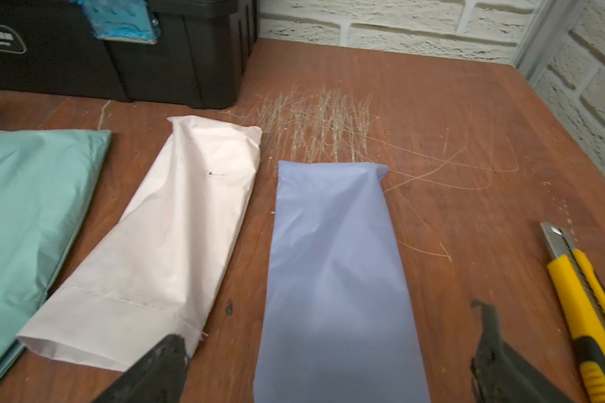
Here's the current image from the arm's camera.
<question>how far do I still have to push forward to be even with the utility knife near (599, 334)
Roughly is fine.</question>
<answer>6 cm</answer>
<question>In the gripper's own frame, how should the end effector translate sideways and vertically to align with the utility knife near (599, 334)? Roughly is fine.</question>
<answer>16 cm to the right and 7 cm down</answer>
